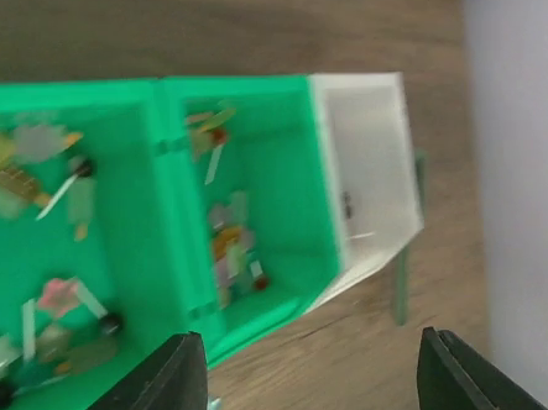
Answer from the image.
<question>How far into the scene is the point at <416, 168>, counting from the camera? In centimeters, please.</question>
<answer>58.5 centimeters</answer>
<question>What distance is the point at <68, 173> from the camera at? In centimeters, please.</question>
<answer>29.3 centimeters</answer>
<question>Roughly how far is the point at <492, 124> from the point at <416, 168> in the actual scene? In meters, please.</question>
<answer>0.243 meters</answer>
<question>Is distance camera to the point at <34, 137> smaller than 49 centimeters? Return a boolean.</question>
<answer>true</answer>
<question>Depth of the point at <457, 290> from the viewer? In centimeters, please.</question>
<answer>65.8 centimeters</answer>
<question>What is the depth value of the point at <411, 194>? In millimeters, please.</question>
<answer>424 millimeters</answer>
